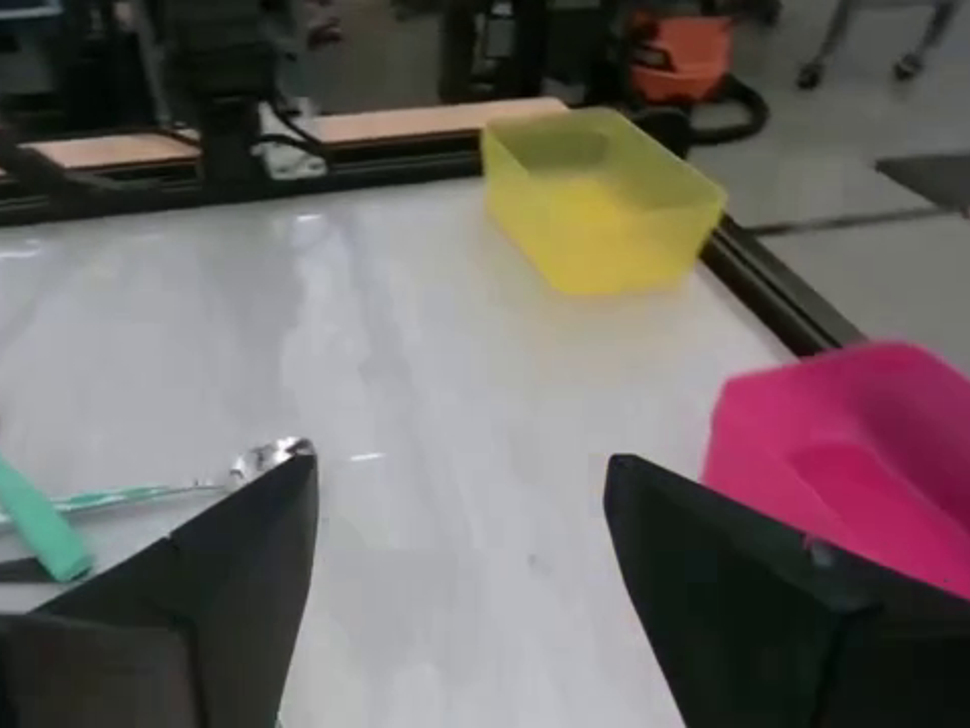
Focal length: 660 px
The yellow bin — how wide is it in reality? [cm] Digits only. 17.9
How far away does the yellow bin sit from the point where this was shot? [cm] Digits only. 57.1
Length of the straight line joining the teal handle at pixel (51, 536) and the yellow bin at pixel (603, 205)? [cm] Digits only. 48.7
